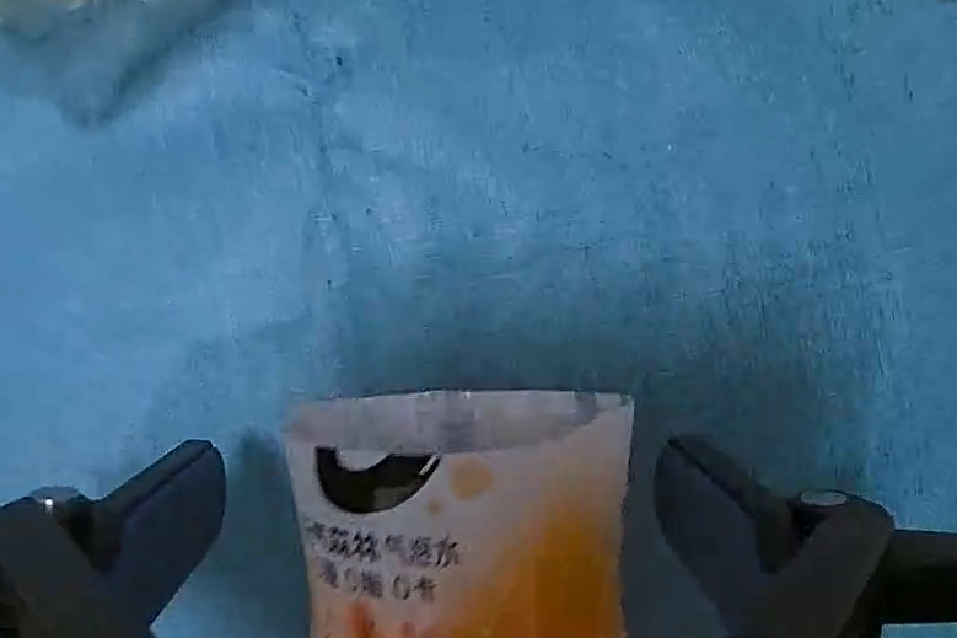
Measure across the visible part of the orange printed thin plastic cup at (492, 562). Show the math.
Real size ≈ 4.8 cm
Edge pixels: (306, 568), (620, 558)
Apparent size = √((620 − 306)² + (568 − 558)²) = 314 px
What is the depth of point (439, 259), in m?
0.191
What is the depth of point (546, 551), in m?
0.124
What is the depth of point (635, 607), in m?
0.183
